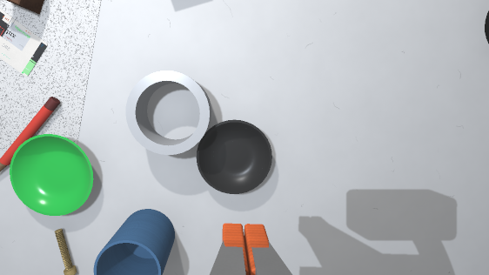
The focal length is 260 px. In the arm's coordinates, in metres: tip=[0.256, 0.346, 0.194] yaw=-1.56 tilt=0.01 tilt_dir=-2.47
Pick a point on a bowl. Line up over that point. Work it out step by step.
Bowl: at (234, 157)
Spot straight below the gripper: (231, 151)
Gap right in the picture ~ 0.004 m
Gap up in the picture ~ -0.008 m
Picture right, in the arm's axes = (cos(yaw), sin(yaw)) = (cos(-1.56), sin(-1.56)) = (0.011, -1.000)
Picture up, in the arm's axes = (-sin(yaw), cos(yaw)) = (1.000, 0.011)
Move = gap right * picture right + gap up * picture up = 0.004 * (0.011, -1.000) + (-0.008) * (1.000, 0.011) = (-0.008, -0.004) m
New position = tip + move = (0.256, 0.346) + (-0.008, -0.004) = (0.248, 0.342) m
Length of the move = sqrt((-0.008)**2 + (-0.004)**2) = 0.009 m
Lined up before moving (within 0.02 m)? 0.009 < 0.02, so yes
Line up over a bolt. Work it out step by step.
Bolt: at (65, 254)
Spot straight below the gripper: (231, 151)
Gap right in the picture ~ -0.231 m
Gap up in the picture ~ -0.151 m
Picture right, in the arm's axes = (cos(yaw), sin(yaw)) = (cos(-1.56), sin(-1.56)) = (0.011, -1.000)
Picture up, in the arm's axes = (-sin(yaw), cos(yaw)) = (1.000, 0.011)
Move = gap right * picture right + gap up * picture up = -0.231 * (0.011, -1.000) + (-0.151) * (1.000, 0.011) = (-0.154, 0.229) m
New position = tip + move = (0.256, 0.346) + (-0.154, 0.229) = (0.102, 0.575) m
Length of the move = sqrt((-0.154)**2 + 0.229**2) = 0.276 m
Lined up before moving (within 0.02 m)? 0.276 >= 0.02, so no
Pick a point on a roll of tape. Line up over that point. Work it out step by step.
Roll of tape: at (141, 116)
Spot straight below the gripper: (231, 151)
Gap right in the picture ~ -0.114 m
Gap up in the picture ~ 0.047 m
Picture right, in the arm's axes = (cos(yaw), sin(yaw)) = (cos(-1.56), sin(-1.56)) = (0.011, -1.000)
Picture up, in the arm's axes = (-sin(yaw), cos(yaw)) = (1.000, 0.011)
Move = gap right * picture right + gap up * picture up = -0.114 * (0.011, -1.000) + 0.047 * (1.000, 0.011) = (0.046, 0.115) m
New position = tip + move = (0.256, 0.346) + (0.046, 0.115) = (0.302, 0.461) m
Length of the move = sqrt(0.046**2 + 0.115**2) = 0.124 m
Lined up before moving (within 0.02 m)? 0.124 >= 0.02, so no
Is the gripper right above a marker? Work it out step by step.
Marker: at (28, 132)
Spot straight below the gripper: (231, 151)
Gap right in the picture ~ -0.269 m
Gap up in the picture ~ 0.023 m
Picture right, in the arm's axes = (cos(yaw), sin(yaw)) = (cos(-1.56), sin(-1.56)) = (0.011, -1.000)
Picture up, in the arm's axes = (-sin(yaw), cos(yaw)) = (1.000, 0.011)
Move = gap right * picture right + gap up * picture up = -0.269 * (0.011, -1.000) + 0.023 * (1.000, 0.011) = (0.020, 0.269) m
New position = tip + move = (0.256, 0.346) + (0.020, 0.269) = (0.276, 0.615) m
Length of the move = sqrt(0.020**2 + 0.269**2) = 0.270 m
Lined up (within 0.02 m)? 0.270 >= 0.02, so no
